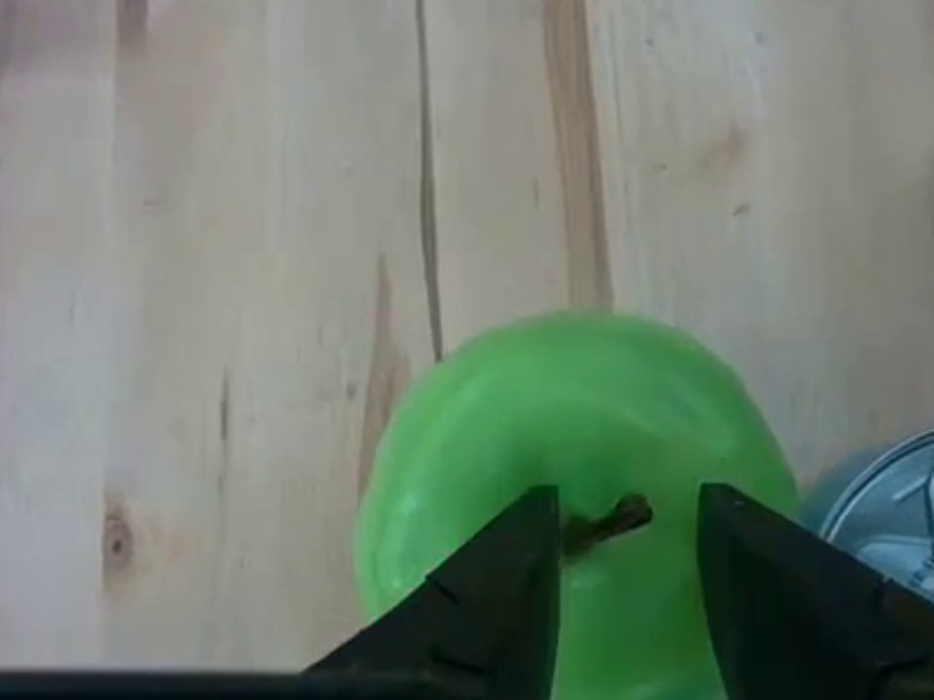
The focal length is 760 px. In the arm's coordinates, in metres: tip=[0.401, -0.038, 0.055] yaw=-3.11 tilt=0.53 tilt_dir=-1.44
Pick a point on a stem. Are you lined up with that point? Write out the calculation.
Stem: at (619, 516)
Spot straight below the gripper: (634, 511)
Error right in the image ≈ -0.002 m
Error up in the image ≈ -0.001 m
Image right, in the arm's axes = (cos(yaw), sin(yaw)) = (cos(-3.11), sin(-3.11)) = (-1.000, -0.032)
Image up, in the arm's axes = (-sin(yaw), cos(yaw)) = (0.032, -1.000)
Move = error right × image right + error up × image up = -0.002 × (-1.000, -0.032) + (-0.001) × (0.032, -1.000) = (0.002, 0.001) m
Target = tip + move = (0.401, -0.038) + (0.002, 0.001) = (0.403, -0.037) m
Distance to move = √(0.002² + 0.001²) = 0.002 m
Lined up (within 0.02 m)? 0.002 < 0.02, so yes
